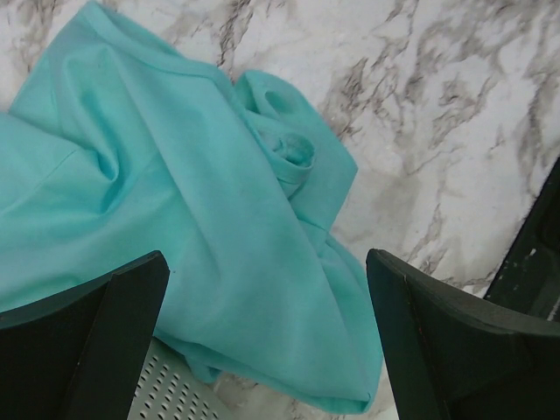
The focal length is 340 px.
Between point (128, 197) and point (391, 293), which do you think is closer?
point (391, 293)

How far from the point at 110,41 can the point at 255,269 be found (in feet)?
0.644

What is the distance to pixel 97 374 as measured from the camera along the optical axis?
0.092 metres

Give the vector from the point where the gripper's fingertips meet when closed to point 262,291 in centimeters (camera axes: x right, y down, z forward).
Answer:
(-0.6, 3.1, 6.9)

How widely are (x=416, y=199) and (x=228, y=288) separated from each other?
0.637 feet

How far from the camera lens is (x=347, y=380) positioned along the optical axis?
232mm

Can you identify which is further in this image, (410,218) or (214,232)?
(410,218)

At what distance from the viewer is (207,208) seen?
21.6cm

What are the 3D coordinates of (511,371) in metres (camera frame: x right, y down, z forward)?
(0.039, 0.027, 0.057)

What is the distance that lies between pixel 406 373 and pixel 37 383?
3.79 inches

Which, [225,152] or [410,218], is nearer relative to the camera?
[225,152]

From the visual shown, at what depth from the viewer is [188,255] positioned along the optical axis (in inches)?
8.86

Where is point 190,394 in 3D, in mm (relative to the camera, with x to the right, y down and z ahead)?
(-66, 128, 242)

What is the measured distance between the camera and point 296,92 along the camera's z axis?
28.3 centimetres

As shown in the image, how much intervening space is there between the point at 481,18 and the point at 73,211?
39.2 centimetres

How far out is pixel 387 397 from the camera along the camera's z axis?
308 millimetres

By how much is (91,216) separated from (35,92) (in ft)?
0.351

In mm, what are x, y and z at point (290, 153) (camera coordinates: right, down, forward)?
(6, -45, 252)

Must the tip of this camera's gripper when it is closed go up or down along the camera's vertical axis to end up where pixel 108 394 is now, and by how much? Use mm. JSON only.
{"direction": "down", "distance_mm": 33}

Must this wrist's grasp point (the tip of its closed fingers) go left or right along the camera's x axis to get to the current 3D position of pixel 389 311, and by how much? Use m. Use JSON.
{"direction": "right", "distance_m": 0.045}

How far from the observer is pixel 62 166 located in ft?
0.772

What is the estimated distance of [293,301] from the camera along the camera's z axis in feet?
0.744

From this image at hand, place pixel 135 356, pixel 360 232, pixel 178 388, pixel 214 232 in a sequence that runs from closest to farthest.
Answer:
pixel 135 356 → pixel 214 232 → pixel 178 388 → pixel 360 232

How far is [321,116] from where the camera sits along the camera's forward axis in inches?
11.87

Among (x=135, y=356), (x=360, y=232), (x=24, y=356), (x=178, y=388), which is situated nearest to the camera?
(x=24, y=356)

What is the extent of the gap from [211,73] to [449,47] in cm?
22.5

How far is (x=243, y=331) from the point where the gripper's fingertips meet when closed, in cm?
8.5
